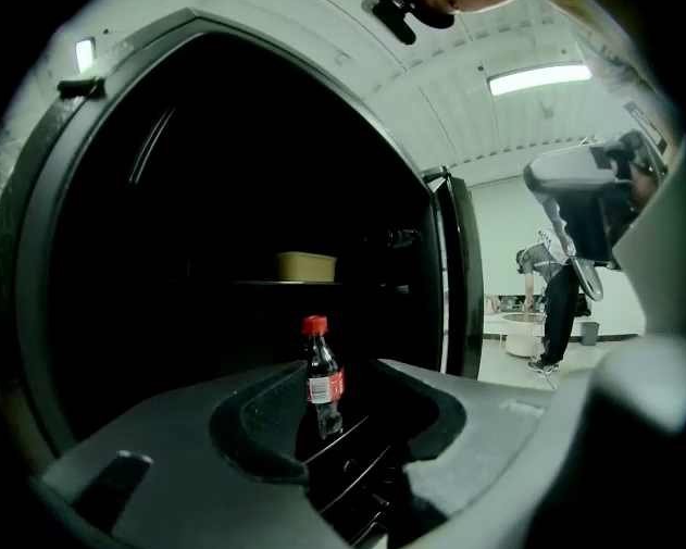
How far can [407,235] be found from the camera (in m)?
0.26

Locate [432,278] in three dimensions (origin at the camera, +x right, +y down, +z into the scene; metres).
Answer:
(0.141, 0.007, 0.241)

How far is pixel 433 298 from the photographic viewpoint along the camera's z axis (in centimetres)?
24.0

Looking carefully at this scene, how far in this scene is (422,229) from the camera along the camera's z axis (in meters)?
0.25

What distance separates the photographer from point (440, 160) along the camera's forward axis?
2.24 m

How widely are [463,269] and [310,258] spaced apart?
23.3cm

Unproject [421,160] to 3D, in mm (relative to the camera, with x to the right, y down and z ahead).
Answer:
(1339, -1953, 2327)

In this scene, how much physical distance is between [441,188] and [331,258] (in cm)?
22.6

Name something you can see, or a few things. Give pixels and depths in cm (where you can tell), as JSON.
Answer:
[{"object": "yellow box", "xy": [307, 264], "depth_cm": 24.7}, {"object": "soda bottle", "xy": [319, 373]}]

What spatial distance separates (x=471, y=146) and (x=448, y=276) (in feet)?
10.18

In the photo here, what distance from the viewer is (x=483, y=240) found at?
2289 mm

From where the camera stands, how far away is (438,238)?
0.24 m

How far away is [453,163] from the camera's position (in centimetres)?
224.0

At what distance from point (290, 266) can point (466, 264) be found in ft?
0.87

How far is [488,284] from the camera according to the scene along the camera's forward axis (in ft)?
7.32
